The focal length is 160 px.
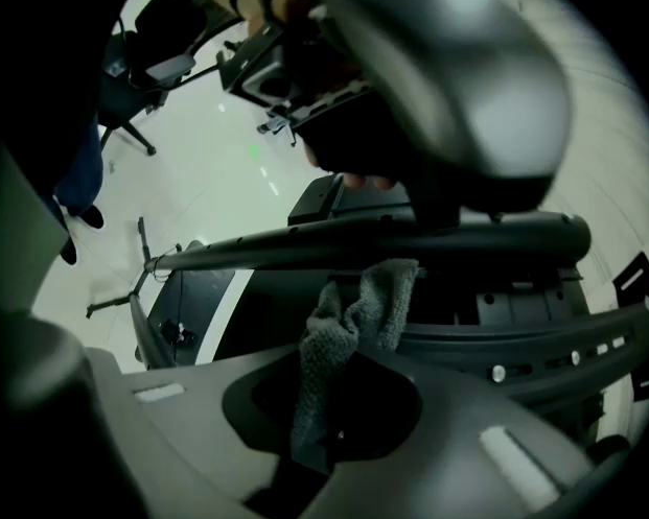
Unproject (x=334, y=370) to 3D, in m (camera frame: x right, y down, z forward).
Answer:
(0.005, 0.061, 0.076)

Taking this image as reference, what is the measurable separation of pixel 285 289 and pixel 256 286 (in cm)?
7.2

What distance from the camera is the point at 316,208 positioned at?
1.328ft

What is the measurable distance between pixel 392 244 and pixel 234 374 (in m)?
0.127

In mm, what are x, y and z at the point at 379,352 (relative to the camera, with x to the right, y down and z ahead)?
(30, 51, 75)

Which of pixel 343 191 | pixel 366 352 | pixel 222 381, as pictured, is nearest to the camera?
pixel 222 381

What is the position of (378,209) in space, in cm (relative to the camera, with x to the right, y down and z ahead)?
(13.3, -12.3, 36.5)

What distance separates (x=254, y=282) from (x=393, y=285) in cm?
26.4

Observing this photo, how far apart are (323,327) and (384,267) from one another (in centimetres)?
6.3

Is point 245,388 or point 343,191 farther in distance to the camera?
point 343,191

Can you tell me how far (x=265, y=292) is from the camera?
0.267m

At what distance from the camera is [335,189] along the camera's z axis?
0.456 metres

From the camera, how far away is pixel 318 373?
74 millimetres

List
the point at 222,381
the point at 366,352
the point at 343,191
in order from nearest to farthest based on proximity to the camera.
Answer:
the point at 222,381
the point at 366,352
the point at 343,191

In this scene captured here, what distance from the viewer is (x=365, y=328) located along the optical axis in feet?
0.342

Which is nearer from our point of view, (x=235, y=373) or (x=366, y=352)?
(x=235, y=373)

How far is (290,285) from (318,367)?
19.0cm

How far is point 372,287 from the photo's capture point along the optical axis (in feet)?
0.368

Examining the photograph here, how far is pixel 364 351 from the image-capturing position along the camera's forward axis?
0.078m

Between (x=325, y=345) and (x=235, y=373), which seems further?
(x=325, y=345)

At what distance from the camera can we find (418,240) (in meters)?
0.106

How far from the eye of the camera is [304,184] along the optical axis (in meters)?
2.196
